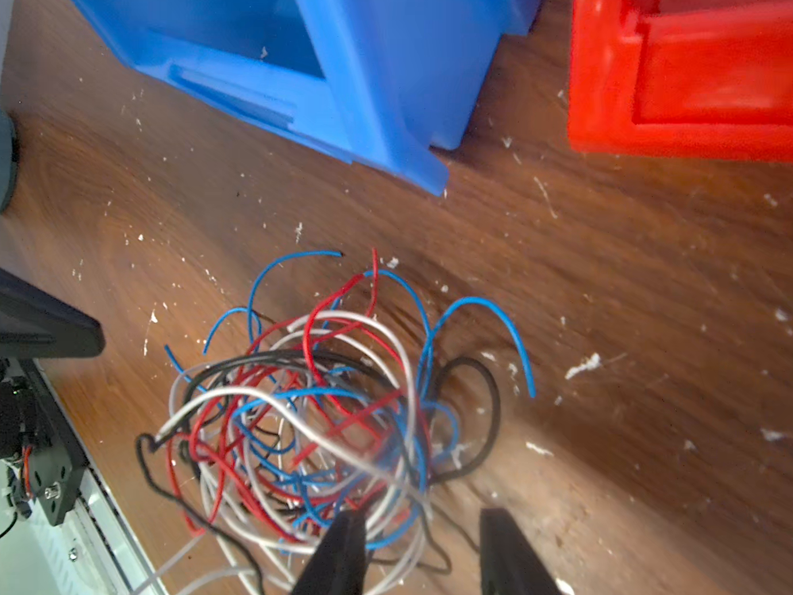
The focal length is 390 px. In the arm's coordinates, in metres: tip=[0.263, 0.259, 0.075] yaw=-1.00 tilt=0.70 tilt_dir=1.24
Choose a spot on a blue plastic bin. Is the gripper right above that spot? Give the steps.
Blue plastic bin: pixel (339, 54)
Spot straight below the gripper: (477, 465)
Gap right in the image ≈ -0.006 m
Gap up in the image ≈ 0.103 m
Image right, in the arm's axes = (cos(yaw), sin(yaw)) = (cos(-1.00), sin(-1.00)) = (0.540, -0.841)
Image up, in the arm's axes = (-sin(yaw), cos(yaw)) = (0.841, 0.540)
Move = gap right × image right + gap up × image up = -0.006 × (0.540, -0.841) + 0.103 × (0.841, 0.540) = (0.083, 0.061) m
New position = tip + move = (0.263, 0.259) + (0.083, 0.061) = (0.346, 0.320) m
Length of the move = √(0.083² + 0.061²) = 0.103 m
Lined up (within 0.02 m)? 0.103 ≥ 0.02, so no
